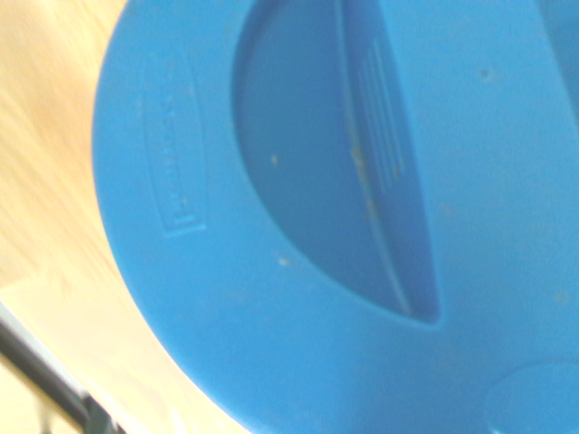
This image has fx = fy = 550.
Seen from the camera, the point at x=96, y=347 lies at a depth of four hundred thirty-six millimetres.
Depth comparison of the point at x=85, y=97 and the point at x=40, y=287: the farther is the point at x=40, y=287.
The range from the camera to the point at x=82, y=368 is four hundred forty-four millimetres.
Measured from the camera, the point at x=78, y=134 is three hundred fifty-seven millimetres away.
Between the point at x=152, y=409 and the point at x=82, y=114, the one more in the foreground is the point at x=82, y=114.
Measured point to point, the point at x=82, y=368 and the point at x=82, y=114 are two hundred twelve millimetres apart.
